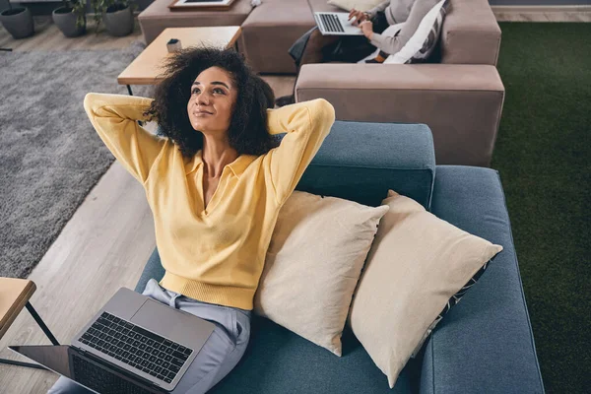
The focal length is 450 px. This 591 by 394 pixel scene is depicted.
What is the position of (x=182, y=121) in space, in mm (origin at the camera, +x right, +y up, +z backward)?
(-343, 229, -1374)

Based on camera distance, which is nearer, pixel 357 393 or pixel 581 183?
pixel 357 393

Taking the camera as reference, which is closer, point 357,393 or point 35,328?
point 357,393

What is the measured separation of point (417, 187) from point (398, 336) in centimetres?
46

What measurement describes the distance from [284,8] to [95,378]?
112 inches

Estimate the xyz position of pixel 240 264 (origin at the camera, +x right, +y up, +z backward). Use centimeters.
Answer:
(-15, -19, -126)

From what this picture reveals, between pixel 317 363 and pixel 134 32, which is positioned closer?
pixel 317 363

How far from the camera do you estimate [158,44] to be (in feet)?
9.14

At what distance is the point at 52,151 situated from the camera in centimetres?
271

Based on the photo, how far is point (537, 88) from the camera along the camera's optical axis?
291 centimetres

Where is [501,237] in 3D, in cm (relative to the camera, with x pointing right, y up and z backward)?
(56, -11, -123)

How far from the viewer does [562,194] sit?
83.0 inches

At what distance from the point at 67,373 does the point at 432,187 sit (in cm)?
111

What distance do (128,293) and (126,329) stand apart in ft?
0.42

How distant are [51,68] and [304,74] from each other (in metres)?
2.67

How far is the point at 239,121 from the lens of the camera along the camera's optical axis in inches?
50.6

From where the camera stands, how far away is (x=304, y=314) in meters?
1.18

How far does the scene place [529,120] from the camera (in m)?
2.61

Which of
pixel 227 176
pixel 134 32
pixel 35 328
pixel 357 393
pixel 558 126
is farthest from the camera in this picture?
pixel 134 32

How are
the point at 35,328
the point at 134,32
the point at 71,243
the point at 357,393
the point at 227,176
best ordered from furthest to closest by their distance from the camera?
the point at 134,32 > the point at 71,243 > the point at 35,328 > the point at 227,176 > the point at 357,393

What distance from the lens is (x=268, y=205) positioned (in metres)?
1.25

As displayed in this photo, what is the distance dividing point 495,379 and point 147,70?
7.33ft

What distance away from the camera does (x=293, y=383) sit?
1.13 metres
